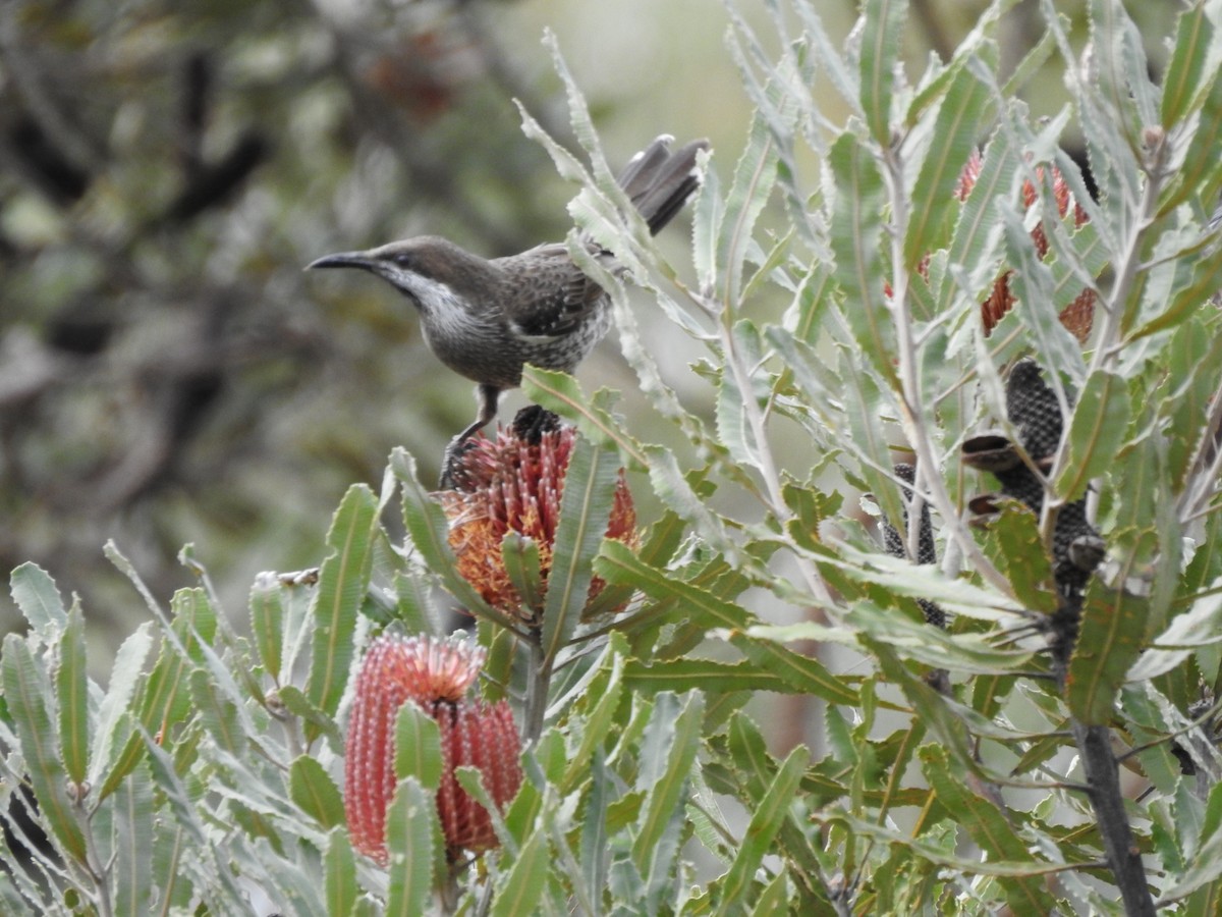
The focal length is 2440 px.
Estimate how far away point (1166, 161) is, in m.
1.076
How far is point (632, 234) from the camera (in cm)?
113.9
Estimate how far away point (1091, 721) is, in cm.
106.5
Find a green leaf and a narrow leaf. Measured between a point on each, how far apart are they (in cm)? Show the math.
Green leaf: at (720, 617), depth ≈ 112.8 cm
Narrow leaf: at (340, 599), depth ≈ 121.2 cm
Offset in the image plane ≈ 18.5 cm
Depth offset = 121.2 − 112.8 = 8.4 cm
Total distance = √(offset in the image plane² + depth offset²) = √(18.5² + 8.4²) = 20.3 cm
